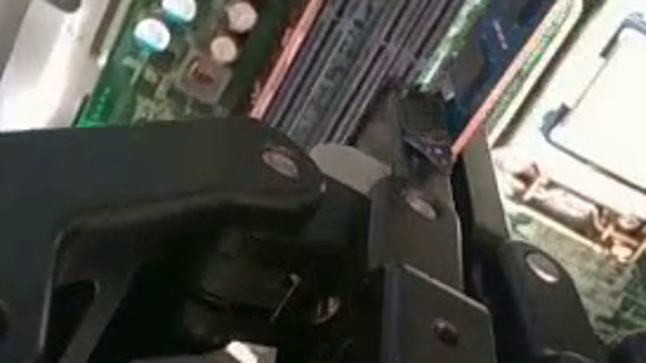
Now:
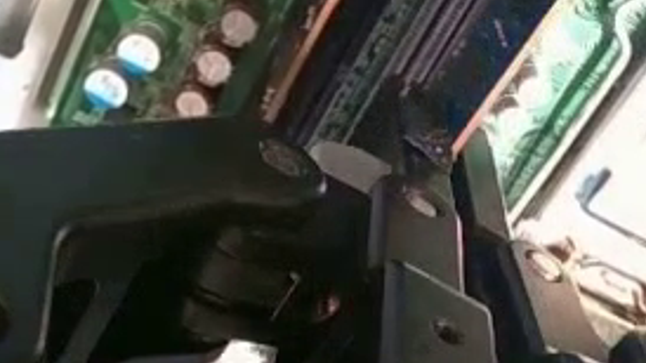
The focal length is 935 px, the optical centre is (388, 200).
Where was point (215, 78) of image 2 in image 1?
[243, 26]
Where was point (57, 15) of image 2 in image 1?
out of view
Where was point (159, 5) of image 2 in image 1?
out of view
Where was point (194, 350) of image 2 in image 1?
on the gripper
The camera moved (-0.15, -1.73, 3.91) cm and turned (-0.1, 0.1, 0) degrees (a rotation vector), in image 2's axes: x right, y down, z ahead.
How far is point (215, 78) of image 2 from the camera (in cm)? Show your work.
Match in image 1: (243, 26)
Lens distortion: small
With the camera's turn undone = (243, 26) rotated by (0.1, -0.1, 0) degrees = (241, 24)
Parallax in y = 24 - 78 = -54 px
Pixels from centre = 24 - 200 = -176 px
Depth = (focal length × move down - pixels from centre × move ahead) / parallax = (935 × (-1.73) - (-176) × 3.91) / (-54) = (-1617.55 - (-688.16)) / (-54) = -929.39 / (-54) = 17.2 cm
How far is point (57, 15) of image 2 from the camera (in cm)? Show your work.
Match in image 1: out of view, so can't triangulate
Depth by eye ≈ 18.7 cm
